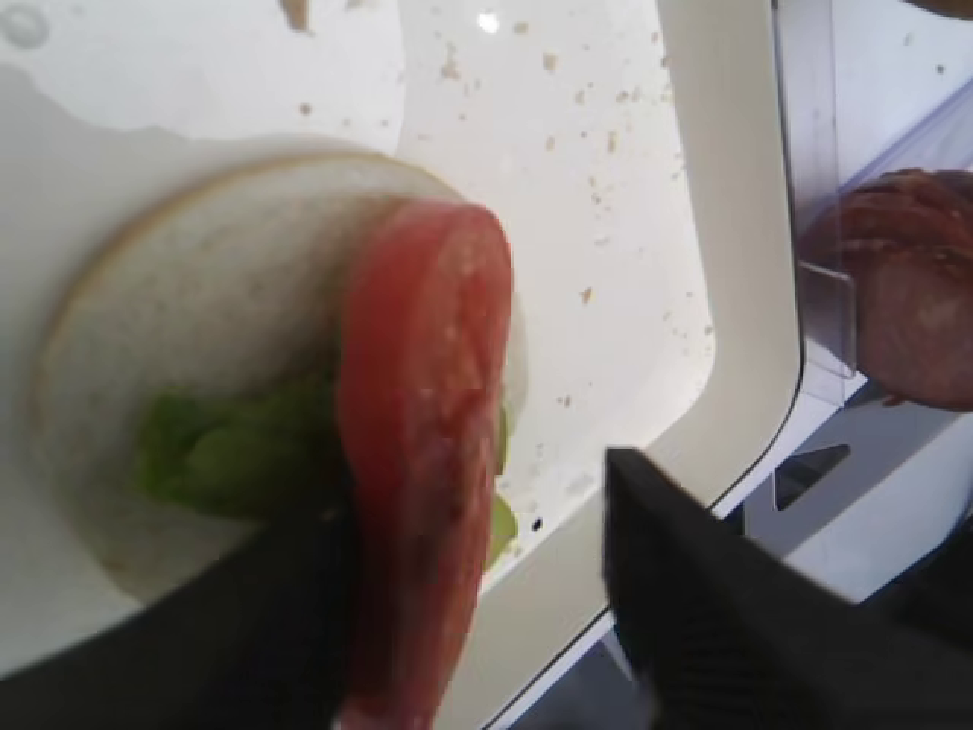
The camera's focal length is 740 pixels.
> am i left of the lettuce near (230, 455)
No.
